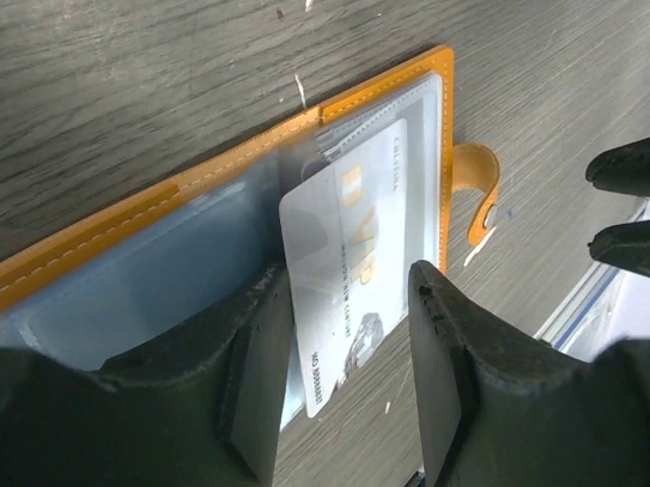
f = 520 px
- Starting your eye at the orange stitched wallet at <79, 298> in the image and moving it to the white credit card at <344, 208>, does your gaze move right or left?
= right
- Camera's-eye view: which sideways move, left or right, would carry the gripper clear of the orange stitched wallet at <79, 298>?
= right
